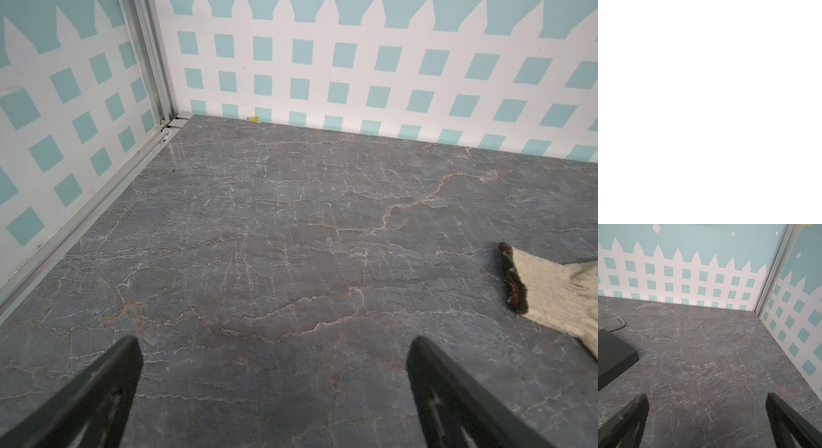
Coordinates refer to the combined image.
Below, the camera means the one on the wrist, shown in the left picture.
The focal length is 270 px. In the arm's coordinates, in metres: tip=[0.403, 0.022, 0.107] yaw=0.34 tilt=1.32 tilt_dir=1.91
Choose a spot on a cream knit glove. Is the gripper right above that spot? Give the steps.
Cream knit glove: pixel (582, 297)
Where the gripper would land: (267, 427)
Offset right in the image ≈ 0.244 m
Offset up in the image ≈ 0.072 m
Image right, in the arm's axes = (cos(yaw), sin(yaw)) = (cos(0.34), sin(0.34)) = (0.943, 0.333)
Image up, in the arm's axes = (-sin(yaw), cos(yaw)) = (-0.333, 0.943)
Move = offset right × image right + offset up × image up = 0.244 × (0.943, 0.333) + 0.072 × (-0.333, 0.943) = (0.206, 0.149) m
Target = tip + move = (0.403, 0.022) + (0.206, 0.149) = (0.609, 0.171) m
Length of the move = √(0.206² + 0.149²) = 0.254 m
Lined up (within 0.02 m)? 0.254 ≥ 0.02, so no
